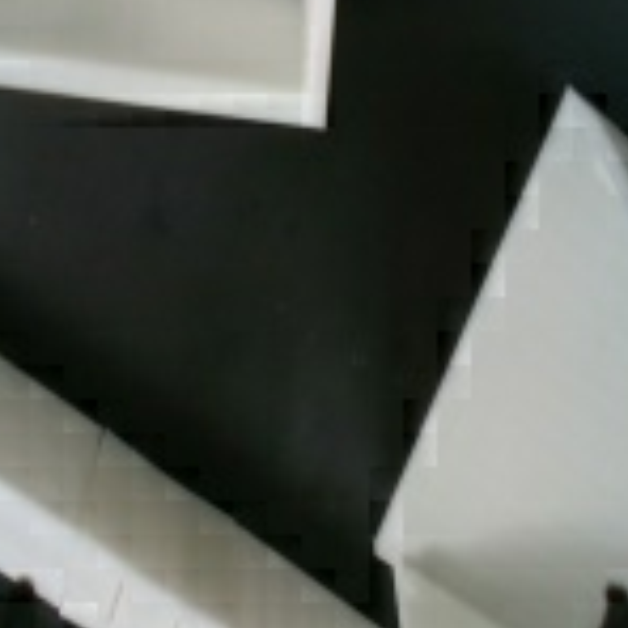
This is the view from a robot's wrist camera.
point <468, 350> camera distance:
22.6 cm.
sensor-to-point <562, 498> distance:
24.7 cm.
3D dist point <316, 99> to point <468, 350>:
9.6 cm.
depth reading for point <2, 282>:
21.1 cm.
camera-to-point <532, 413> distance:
23.5 cm.
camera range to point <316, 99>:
15.2 cm.
